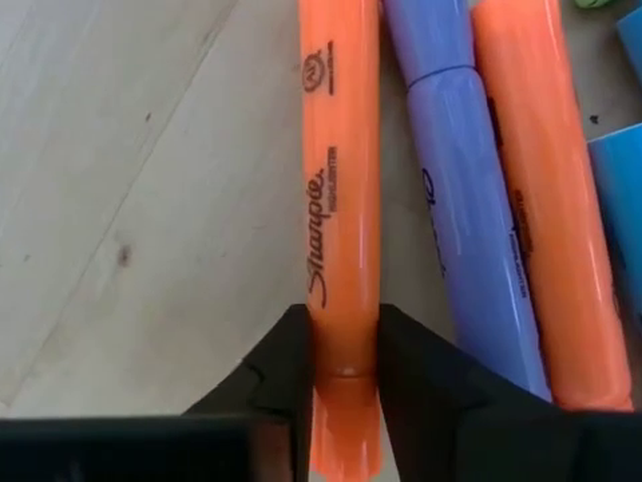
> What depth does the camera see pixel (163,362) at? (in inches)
4.7 in
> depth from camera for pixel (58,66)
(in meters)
0.114 m
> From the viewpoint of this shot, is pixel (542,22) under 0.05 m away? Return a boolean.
false
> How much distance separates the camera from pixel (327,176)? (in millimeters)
96 mm
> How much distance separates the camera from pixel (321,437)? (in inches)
3.9 in
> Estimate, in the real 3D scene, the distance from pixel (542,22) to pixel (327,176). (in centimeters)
5.7 cm
